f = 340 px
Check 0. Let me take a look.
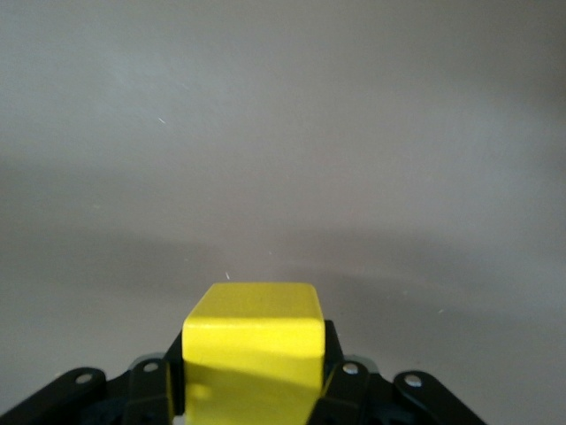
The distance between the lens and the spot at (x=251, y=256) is 30 centimetres.
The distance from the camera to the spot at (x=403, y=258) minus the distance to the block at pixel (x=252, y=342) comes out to 17 centimetres.
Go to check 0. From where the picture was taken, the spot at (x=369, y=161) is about 28 centimetres away.
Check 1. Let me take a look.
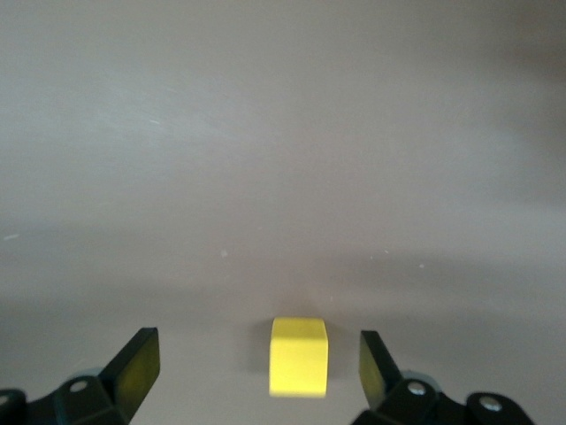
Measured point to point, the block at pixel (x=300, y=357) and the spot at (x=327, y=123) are 21 centimetres apart.
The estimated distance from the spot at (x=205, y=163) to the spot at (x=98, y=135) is 11 centimetres.
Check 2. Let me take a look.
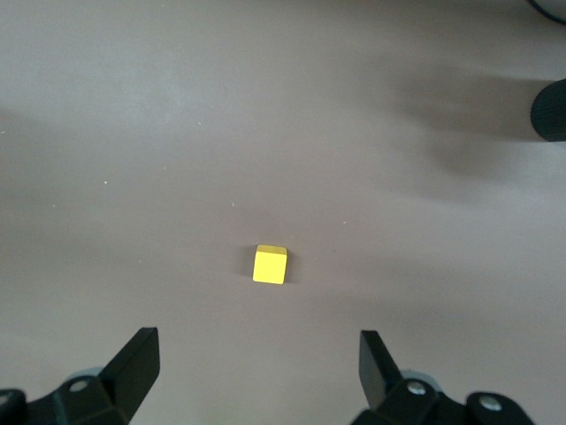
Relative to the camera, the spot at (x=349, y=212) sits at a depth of 57 centimetres.
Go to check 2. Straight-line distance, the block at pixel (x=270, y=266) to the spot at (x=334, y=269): 12 centimetres.
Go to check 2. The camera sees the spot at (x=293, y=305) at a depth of 60 centimetres.
